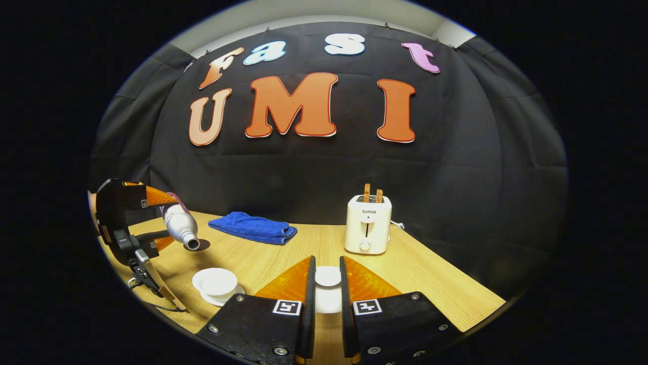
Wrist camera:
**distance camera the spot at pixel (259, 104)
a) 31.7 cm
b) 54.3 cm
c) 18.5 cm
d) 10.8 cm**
b

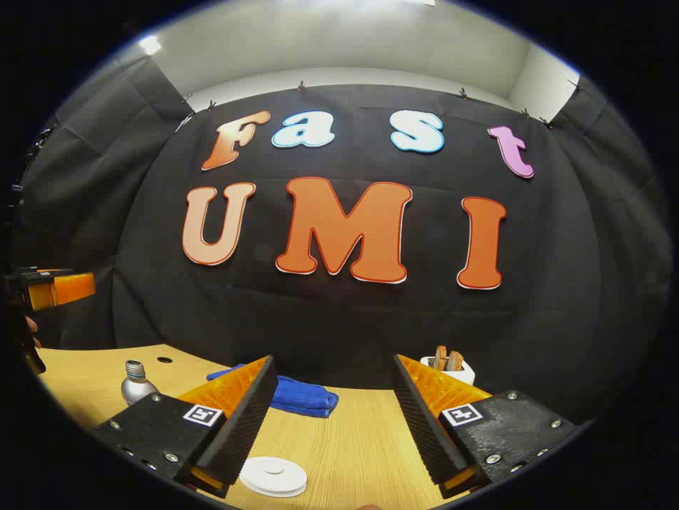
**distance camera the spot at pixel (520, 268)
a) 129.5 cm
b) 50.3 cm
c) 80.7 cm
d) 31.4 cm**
b

